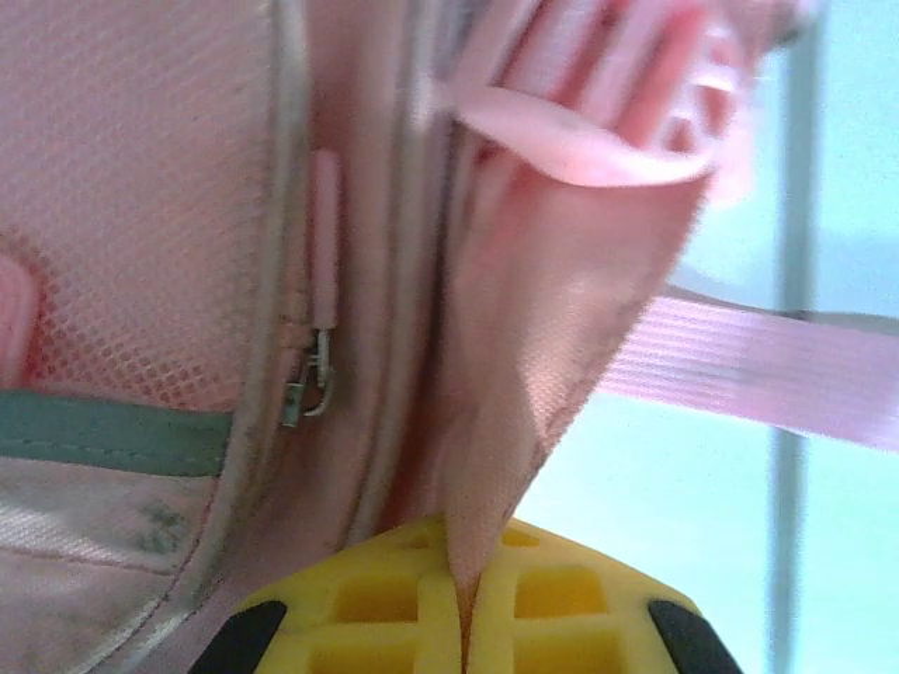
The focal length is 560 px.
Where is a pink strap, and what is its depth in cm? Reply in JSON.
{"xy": [788, 372], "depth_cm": 12.7}
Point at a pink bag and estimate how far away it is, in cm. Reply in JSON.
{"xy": [454, 164], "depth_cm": 10.4}
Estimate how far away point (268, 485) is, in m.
0.119
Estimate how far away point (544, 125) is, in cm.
8.5
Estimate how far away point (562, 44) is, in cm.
8.7
